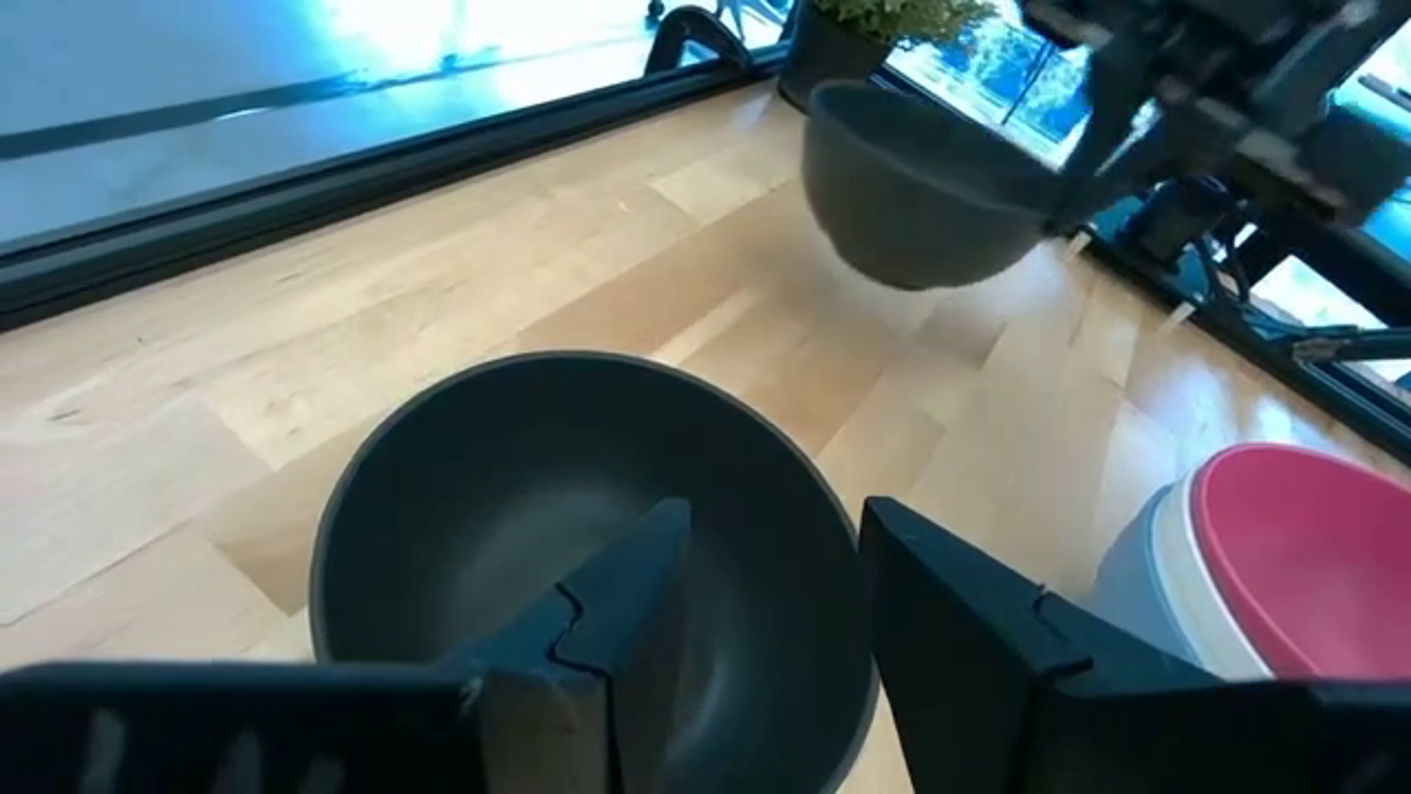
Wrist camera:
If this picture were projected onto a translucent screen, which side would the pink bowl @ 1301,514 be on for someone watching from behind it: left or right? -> Left
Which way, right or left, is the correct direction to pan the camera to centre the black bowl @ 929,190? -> Right
